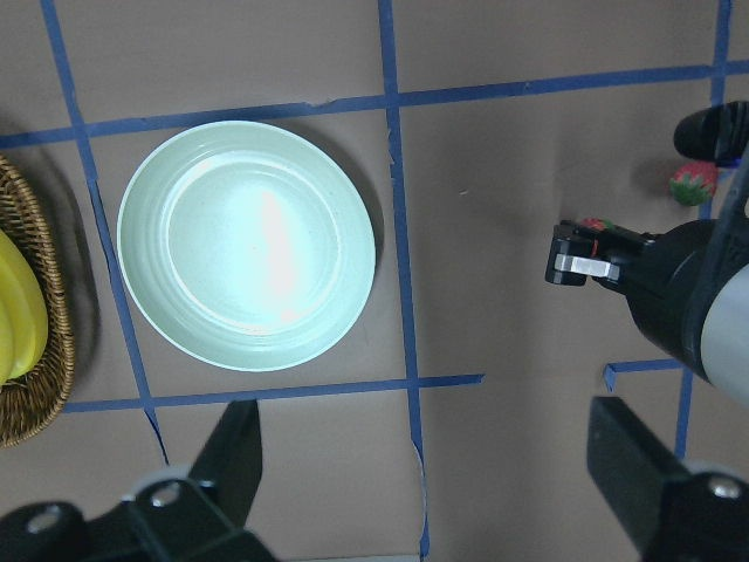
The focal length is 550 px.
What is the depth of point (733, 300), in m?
0.22
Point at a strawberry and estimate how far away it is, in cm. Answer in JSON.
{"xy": [693, 184], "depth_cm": 39.7}
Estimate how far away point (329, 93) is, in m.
0.40
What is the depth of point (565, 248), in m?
0.30
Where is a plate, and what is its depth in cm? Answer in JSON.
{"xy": [246, 240], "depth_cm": 43.5}
